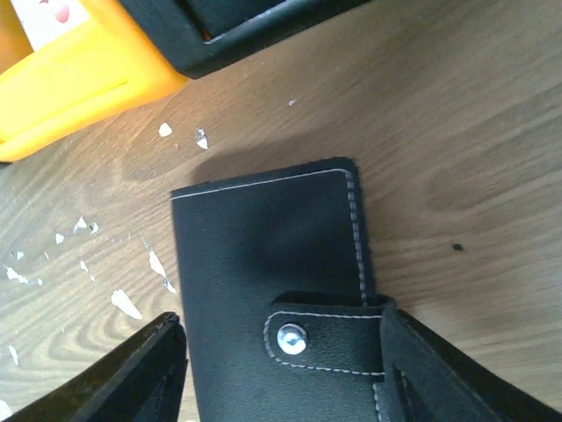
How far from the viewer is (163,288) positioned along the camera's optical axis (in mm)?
160

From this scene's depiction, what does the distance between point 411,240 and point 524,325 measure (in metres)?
0.04

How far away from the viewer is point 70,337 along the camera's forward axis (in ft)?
0.67

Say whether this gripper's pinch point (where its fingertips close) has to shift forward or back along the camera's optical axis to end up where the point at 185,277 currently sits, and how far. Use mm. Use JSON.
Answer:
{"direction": "forward", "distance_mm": 34}

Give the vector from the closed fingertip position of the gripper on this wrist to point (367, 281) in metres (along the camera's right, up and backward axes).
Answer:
(0.024, 0.013, -0.001)

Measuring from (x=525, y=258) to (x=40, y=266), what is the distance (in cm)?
24.7

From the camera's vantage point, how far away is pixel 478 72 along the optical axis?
0.09m

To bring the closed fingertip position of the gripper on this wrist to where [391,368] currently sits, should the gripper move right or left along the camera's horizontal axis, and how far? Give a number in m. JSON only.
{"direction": "right", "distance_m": 0.027}

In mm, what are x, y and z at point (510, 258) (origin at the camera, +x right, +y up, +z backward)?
(63, -13, -94)

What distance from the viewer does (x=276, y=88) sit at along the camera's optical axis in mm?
123

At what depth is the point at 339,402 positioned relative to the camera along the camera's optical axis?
0.10 meters

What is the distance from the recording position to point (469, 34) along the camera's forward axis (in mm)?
94

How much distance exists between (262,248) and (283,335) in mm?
28

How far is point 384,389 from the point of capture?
0.306 ft

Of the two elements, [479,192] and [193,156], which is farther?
[193,156]

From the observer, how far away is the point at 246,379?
11.7cm

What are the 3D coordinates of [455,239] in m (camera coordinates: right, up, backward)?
(0.051, -0.008, -0.100)

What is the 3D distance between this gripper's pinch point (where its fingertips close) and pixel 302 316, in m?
0.01

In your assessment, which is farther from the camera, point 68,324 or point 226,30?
point 68,324

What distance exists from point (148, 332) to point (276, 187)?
5.5cm

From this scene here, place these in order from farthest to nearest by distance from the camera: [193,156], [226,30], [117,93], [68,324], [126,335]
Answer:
[68,324]
[126,335]
[193,156]
[117,93]
[226,30]

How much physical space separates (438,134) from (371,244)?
0.04 m

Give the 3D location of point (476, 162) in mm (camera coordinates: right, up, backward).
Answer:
(54, 14, -96)

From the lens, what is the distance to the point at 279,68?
122 millimetres

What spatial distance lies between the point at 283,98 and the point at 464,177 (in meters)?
0.07

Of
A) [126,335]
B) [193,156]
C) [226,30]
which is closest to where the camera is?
[226,30]

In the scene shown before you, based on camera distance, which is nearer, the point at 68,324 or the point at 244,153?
the point at 244,153
